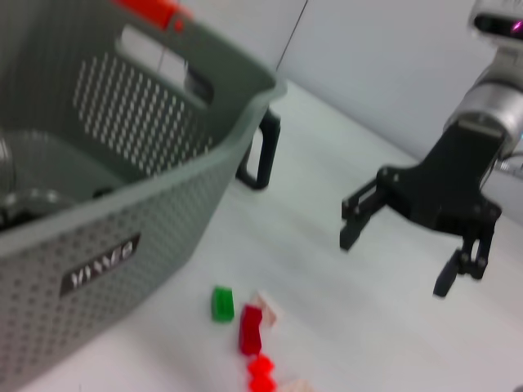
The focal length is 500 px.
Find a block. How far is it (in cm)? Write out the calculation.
Position in the image: (222, 305)
Edge pixels: (223, 287), (223, 322)
Size in pixels = 322 - 287 = 35 px
Real size ≈ 3.2 cm
Distance from the camera = focal length * real size / size in pixels = 500 * 3.2 / 35 = 45.7 cm
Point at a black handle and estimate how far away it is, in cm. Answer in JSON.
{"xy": [270, 126], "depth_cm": 53.3}
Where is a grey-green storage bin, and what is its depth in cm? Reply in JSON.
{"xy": [167, 144], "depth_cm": 47.2}
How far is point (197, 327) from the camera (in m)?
0.412
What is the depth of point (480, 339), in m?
0.564
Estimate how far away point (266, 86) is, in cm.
38.9
